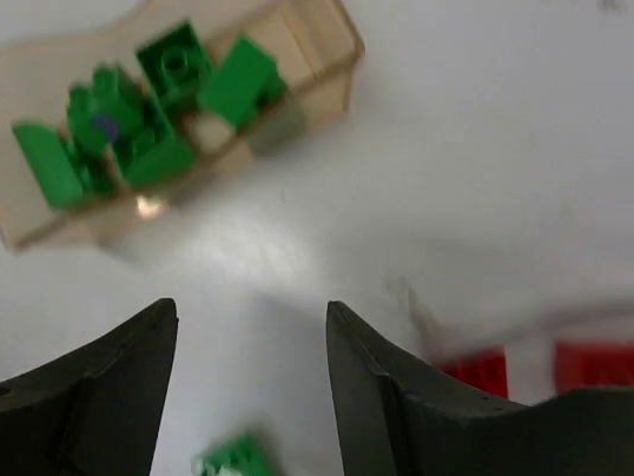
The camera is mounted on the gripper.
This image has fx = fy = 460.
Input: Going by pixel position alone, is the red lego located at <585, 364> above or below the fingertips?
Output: The red lego located at <585, 364> appears below the fingertips in the shot.
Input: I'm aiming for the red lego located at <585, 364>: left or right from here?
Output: Looks like right.
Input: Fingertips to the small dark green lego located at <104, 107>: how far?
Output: Around 4.5 inches to the small dark green lego located at <104, 107>.
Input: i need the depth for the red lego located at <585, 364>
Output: It's about 7.6 inches away.
